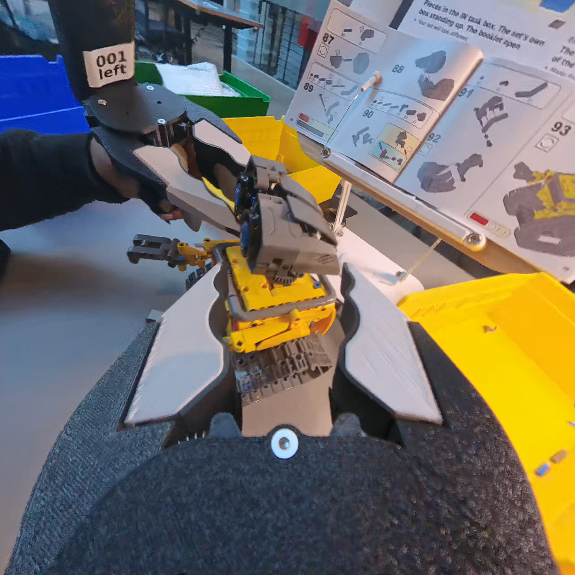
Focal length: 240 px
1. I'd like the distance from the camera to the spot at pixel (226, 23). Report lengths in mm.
It's 2436 millimeters away.
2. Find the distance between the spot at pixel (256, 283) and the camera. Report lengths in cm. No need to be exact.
20 centimeters.
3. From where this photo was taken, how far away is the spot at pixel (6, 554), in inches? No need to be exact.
It's about 6 inches away.
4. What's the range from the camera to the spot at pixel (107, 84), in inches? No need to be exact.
Somewhere near 8 inches.
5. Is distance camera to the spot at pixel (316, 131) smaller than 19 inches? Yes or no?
Yes
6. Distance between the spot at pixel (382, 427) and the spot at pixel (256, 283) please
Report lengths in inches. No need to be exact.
6 inches or so.
